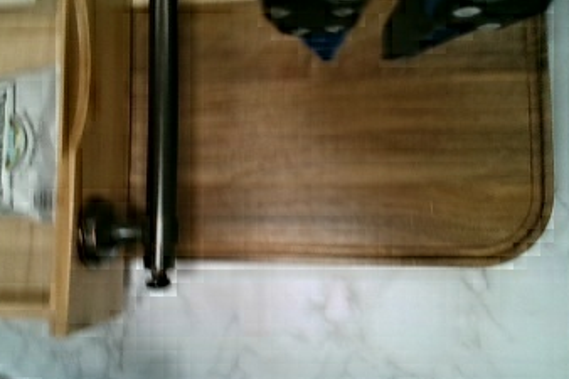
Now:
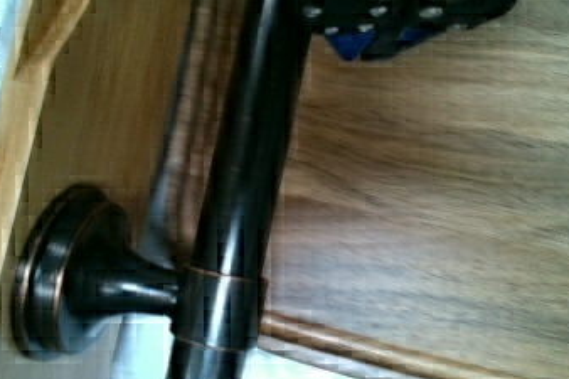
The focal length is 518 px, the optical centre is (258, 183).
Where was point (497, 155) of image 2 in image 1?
[213, 144]
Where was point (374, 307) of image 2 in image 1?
hidden
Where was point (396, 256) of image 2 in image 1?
hidden
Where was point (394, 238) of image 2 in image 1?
hidden
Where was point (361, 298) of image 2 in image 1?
hidden
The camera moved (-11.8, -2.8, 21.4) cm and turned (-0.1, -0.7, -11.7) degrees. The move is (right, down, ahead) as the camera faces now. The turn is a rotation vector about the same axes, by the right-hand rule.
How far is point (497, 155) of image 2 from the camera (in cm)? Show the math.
Same point in image 1: (213, 144)
Lens distortion: small
Without the rotation = (213, 144) rotated by (0.1, 0.7, 11.7) degrees = (228, 135)
Shift in x = 228 - 497 = -269 px
Pixels from centre = 228 - 258 = -30 px
Depth = (focal length × move right - pixels from centre × move ahead) / shift = (518 × (-11.8) - (-30) × 21.4) / (-269) = (-6112.4 - (-642)) / (-269) = -5470.4 / (-269) = 20.3 cm
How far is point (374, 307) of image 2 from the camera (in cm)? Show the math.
Same point in image 1: hidden, so can't triangulate
Depth ≈ 20.6 cm
